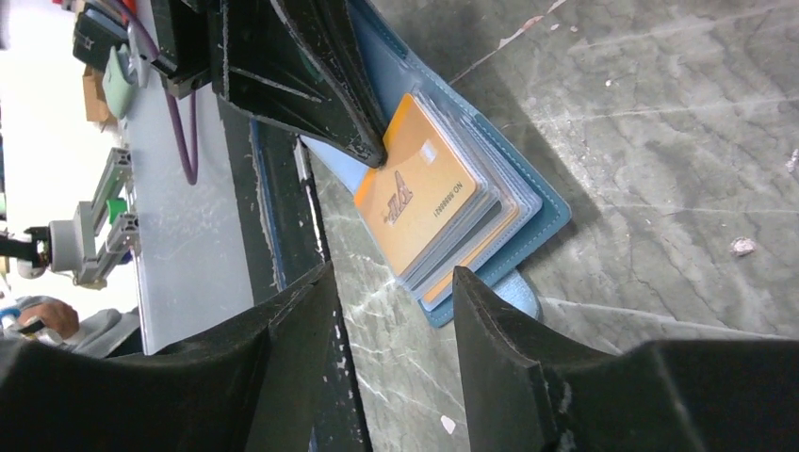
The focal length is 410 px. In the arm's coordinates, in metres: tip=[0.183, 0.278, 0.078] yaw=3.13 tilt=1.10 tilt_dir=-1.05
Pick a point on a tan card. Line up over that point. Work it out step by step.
Tan card: at (412, 193)
Spot straight below the gripper: (483, 264)
Gap right in the image ~ -0.025 m
Gap up in the image ~ 0.033 m
Image right, in the arm's axes = (cos(yaw), sin(yaw)) = (cos(3.13), sin(3.13)) = (-1.000, 0.012)
Image up, in the arm's axes = (-sin(yaw), cos(yaw)) = (-0.012, -1.000)
Move = gap right * image right + gap up * image up = -0.025 * (-1.000, 0.012) + 0.033 * (-0.012, -1.000) = (0.025, -0.033) m
Target = tip + move = (0.183, 0.278) + (0.025, -0.033) = (0.208, 0.245) m
Distance to move = sqrt(0.025**2 + (-0.033)**2) = 0.041 m
Lined up before the move (within 0.02 m)? 0.041 >= 0.02, so no
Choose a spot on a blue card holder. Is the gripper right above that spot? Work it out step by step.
Blue card holder: at (398, 71)
Spot straight below the gripper: (483, 264)
Gap right in the image ~ -0.028 m
Gap up in the image ~ 0.091 m
Image right, in the arm's axes = (cos(yaw), sin(yaw)) = (cos(3.13), sin(3.13)) = (-1.000, 0.012)
Image up, in the arm's axes = (-sin(yaw), cos(yaw)) = (-0.012, -1.000)
Move = gap right * image right + gap up * image up = -0.028 * (-1.000, 0.012) + 0.091 * (-0.012, -1.000) = (0.027, -0.091) m
Target = tip + move = (0.183, 0.278) + (0.027, -0.091) = (0.210, 0.187) m
Distance to move = sqrt(0.027**2 + (-0.091)**2) = 0.095 m
Lined up (within 0.02 m)? 0.095 >= 0.02, so no
